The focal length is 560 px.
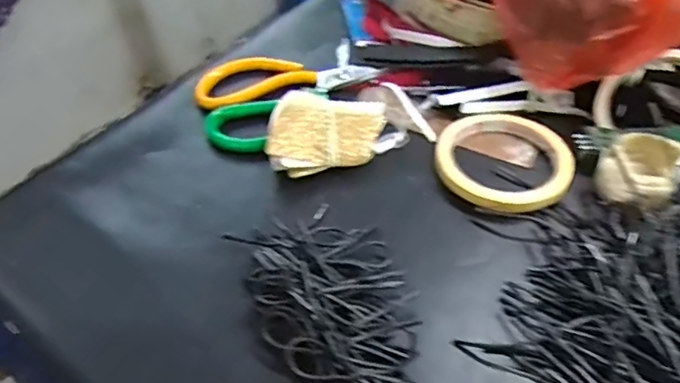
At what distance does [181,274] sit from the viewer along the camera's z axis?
0.372m

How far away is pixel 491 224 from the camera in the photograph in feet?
1.280

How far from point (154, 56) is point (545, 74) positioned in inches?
47.90

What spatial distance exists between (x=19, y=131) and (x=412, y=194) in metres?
1.207

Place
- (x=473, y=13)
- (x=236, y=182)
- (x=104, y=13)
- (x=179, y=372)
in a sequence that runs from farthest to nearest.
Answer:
1. (x=104, y=13)
2. (x=473, y=13)
3. (x=236, y=182)
4. (x=179, y=372)

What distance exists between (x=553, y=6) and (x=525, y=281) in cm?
19.0

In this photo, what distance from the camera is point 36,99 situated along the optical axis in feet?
4.254

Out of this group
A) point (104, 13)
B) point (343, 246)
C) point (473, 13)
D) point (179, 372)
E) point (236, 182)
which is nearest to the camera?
point (179, 372)

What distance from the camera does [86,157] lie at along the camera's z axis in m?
0.441

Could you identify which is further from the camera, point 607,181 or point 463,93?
point 463,93

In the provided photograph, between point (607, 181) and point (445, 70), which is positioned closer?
point (607, 181)

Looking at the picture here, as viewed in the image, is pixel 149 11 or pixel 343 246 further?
pixel 149 11

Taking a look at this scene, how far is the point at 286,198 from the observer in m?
0.416

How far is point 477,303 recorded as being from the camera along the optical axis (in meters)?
0.347

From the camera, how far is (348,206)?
40.4cm

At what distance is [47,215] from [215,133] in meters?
0.129

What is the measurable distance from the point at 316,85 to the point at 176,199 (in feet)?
0.494

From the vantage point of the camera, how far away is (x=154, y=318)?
1.152 feet

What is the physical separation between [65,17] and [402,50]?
98.7cm

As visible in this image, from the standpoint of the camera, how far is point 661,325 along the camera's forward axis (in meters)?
0.291

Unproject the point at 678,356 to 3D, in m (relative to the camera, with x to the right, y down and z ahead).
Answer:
(0.169, 0.082, 0.282)

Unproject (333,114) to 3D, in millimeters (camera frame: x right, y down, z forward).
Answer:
(-5, -58, 424)

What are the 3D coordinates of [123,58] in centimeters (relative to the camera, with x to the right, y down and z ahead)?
(-53.3, -32.7, 138.9)
